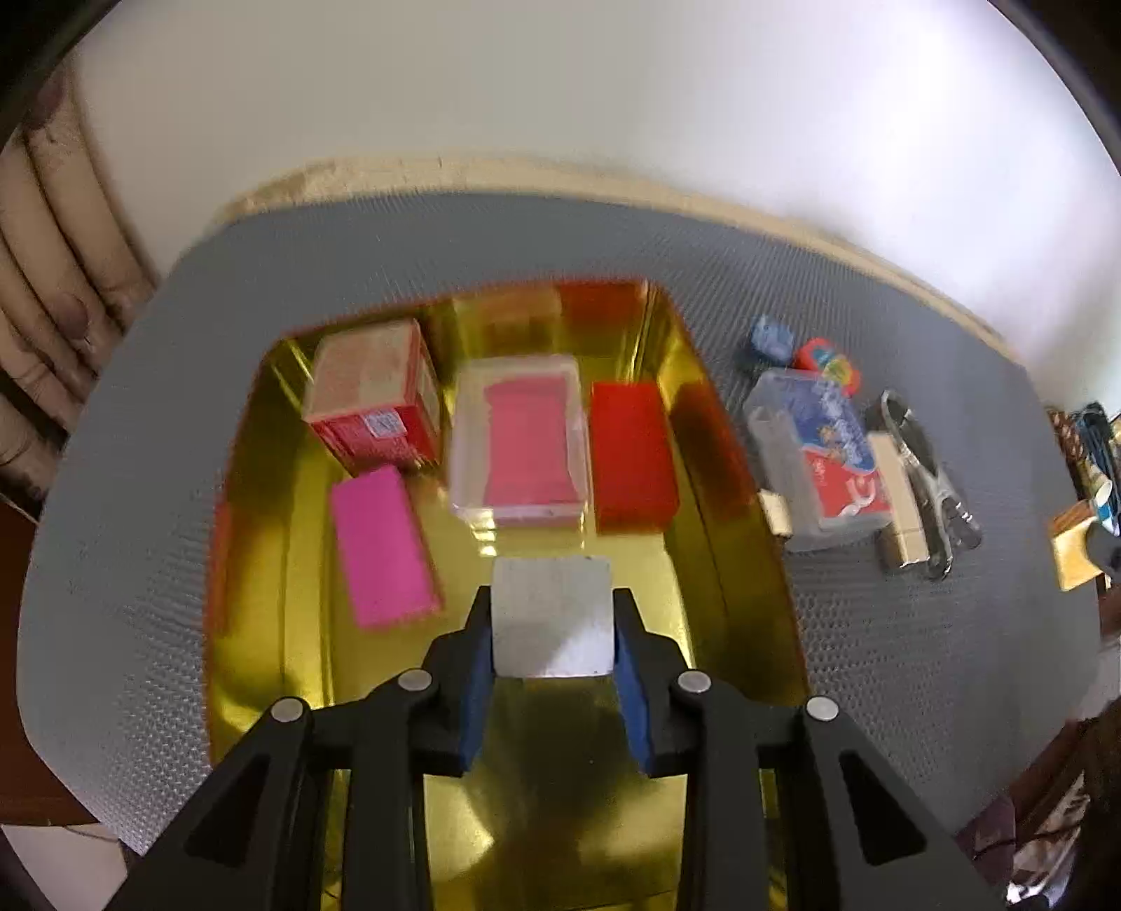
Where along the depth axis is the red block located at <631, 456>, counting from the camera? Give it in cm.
roughly 17.4 cm

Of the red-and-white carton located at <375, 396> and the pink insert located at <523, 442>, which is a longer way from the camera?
the pink insert

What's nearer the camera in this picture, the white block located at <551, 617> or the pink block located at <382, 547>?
the white block

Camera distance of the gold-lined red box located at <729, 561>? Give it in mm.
roughly 149 mm

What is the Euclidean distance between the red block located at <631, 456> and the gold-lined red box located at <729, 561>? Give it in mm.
roughly 58 mm

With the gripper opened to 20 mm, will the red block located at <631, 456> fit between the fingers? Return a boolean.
false

